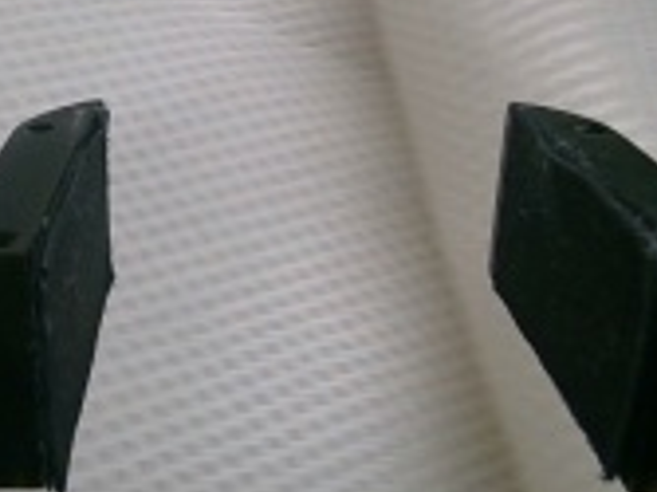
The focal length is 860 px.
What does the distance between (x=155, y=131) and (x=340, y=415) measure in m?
0.071

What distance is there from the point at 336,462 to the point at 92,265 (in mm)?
91

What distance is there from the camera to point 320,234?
0.617ft

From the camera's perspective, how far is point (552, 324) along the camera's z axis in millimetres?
96

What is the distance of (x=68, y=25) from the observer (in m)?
0.182

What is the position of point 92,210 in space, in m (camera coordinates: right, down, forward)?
(-0.027, -0.004, 0.096)

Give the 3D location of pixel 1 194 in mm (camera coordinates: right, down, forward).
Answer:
(-32, -5, 81)

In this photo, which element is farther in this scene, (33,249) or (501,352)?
(501,352)

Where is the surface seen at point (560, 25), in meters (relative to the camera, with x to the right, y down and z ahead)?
(0.046, -0.045, 0.175)

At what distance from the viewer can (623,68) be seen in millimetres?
175

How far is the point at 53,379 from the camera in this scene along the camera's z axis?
7.8 cm

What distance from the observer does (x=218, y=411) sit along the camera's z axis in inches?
6.64

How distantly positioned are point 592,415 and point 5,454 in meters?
0.056

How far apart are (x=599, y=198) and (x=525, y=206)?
0.016 meters

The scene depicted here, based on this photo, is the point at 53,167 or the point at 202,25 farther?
the point at 202,25

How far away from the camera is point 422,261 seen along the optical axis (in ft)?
0.635

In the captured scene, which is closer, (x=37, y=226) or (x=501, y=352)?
(x=37, y=226)

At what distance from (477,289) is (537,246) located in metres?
0.087

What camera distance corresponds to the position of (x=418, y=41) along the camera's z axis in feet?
0.630

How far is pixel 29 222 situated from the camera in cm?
7.6
